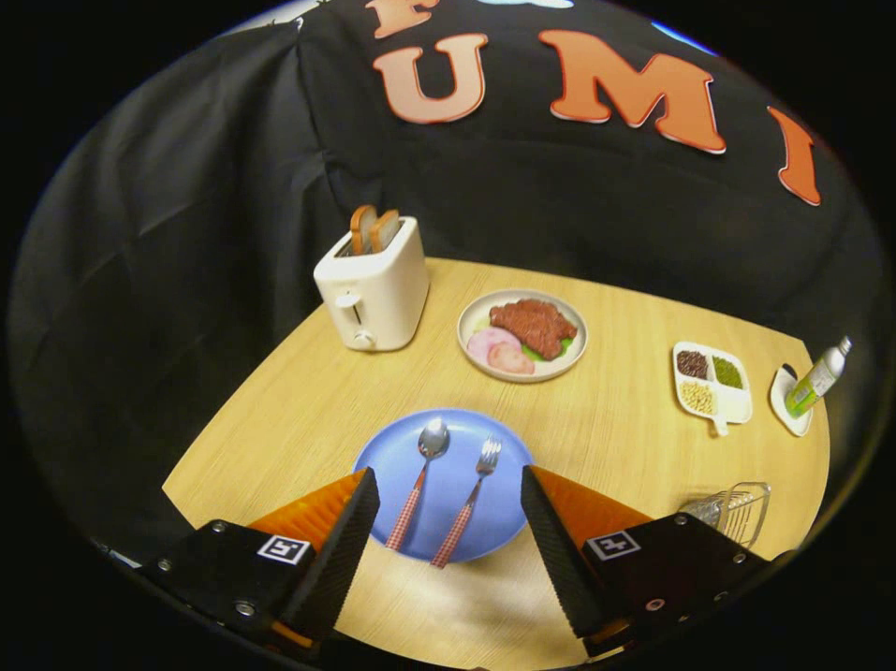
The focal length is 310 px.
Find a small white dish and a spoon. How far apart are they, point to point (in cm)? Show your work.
Small white dish: at (477, 318), depth ≈ 52.6 cm
Spoon: at (435, 435), depth ≈ 34.4 cm
Difference across the image ≈ 18.5 cm
Depth difference = 52.6 - 34.4 = 18.2 cm
Straight-line distance = √(difference across the image² + depth difference²) = √(18.5² + 18.2²) = 26.0 cm
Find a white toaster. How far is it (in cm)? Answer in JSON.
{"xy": [373, 285], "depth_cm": 39.0}
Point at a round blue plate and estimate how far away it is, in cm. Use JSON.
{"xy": [389, 454], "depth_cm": 33.7}
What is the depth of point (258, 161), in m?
0.542
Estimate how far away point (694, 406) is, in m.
0.315
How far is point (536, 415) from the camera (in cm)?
37.0
